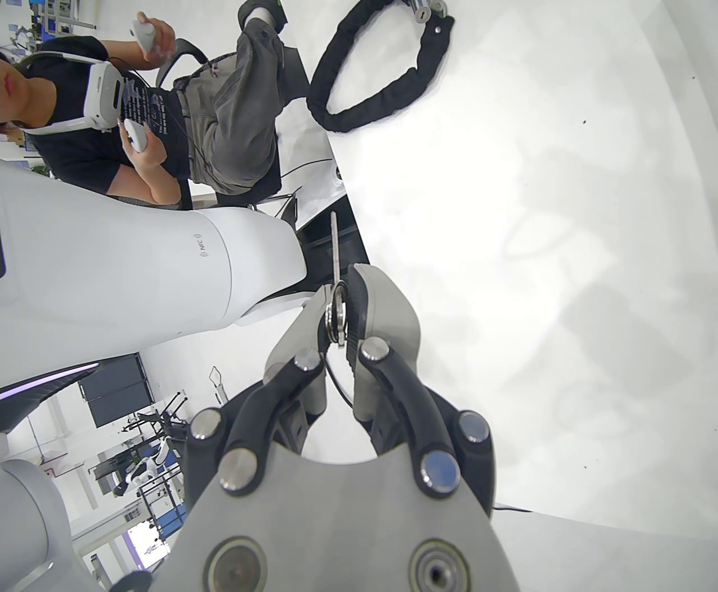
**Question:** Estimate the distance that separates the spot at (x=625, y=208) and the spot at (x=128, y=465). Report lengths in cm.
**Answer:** Somewhere around 602.0 cm.

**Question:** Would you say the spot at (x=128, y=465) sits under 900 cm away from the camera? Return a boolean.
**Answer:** true

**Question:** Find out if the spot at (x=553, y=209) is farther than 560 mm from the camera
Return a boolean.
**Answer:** false

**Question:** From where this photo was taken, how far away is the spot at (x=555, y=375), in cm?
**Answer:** Around 30.2 cm.

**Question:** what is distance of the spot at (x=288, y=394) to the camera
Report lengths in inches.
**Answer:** That's 3.0 in.

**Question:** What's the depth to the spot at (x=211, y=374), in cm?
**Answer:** Its depth is about 334.4 cm.

